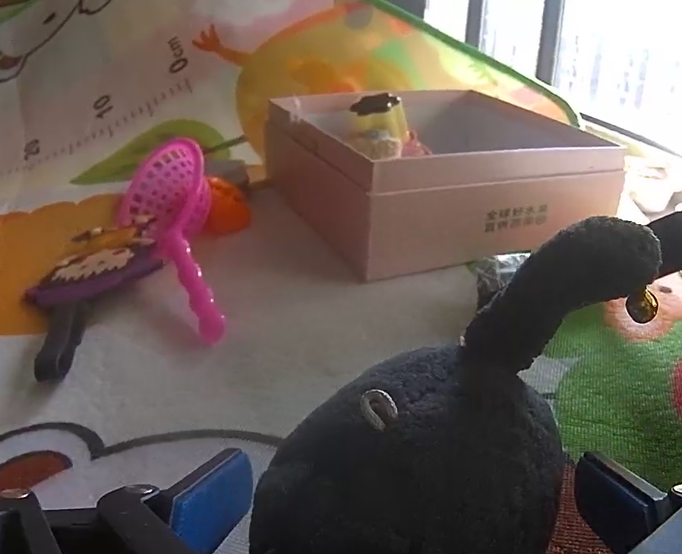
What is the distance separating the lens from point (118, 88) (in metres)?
0.593

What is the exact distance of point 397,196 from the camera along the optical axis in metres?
0.291

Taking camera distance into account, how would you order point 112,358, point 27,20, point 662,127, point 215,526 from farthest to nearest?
point 662,127
point 27,20
point 112,358
point 215,526

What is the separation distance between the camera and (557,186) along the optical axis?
332mm

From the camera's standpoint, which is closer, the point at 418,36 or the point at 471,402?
the point at 471,402

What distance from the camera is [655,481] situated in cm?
17.7

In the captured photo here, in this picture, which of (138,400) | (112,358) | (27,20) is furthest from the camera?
(27,20)

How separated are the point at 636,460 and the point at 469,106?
0.383 metres

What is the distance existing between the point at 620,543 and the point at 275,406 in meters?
0.149

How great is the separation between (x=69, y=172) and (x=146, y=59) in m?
0.161

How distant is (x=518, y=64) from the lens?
2965 millimetres

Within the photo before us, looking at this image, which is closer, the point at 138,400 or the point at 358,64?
the point at 138,400

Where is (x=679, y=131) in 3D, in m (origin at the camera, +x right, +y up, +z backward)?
(1.505, 0.696, -2.193)

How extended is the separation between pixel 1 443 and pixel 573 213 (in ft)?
1.132

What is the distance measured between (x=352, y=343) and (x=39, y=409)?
14.5cm

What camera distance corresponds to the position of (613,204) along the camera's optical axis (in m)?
0.361

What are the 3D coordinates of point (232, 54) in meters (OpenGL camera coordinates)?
(-0.121, 0.241, -0.579)

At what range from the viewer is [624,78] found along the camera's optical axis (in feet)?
7.866

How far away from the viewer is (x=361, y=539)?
0.300 ft

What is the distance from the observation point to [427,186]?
297mm

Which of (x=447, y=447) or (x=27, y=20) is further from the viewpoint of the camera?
(x=27, y=20)

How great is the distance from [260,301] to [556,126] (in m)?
0.268

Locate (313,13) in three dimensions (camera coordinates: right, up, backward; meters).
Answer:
(-0.037, 0.291, -0.583)
